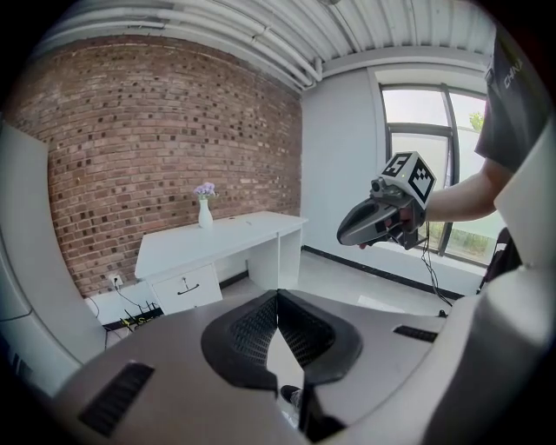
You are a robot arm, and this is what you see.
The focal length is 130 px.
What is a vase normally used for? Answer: Holding flowers
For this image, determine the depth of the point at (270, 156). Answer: 1.52 meters
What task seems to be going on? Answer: Operating hand-held grippers
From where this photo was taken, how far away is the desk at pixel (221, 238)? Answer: 0.78 meters
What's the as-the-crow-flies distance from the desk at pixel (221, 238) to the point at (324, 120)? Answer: 2.06 meters
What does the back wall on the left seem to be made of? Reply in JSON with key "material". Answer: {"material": "brick"}
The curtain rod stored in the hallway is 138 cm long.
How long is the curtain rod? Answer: 138 cm
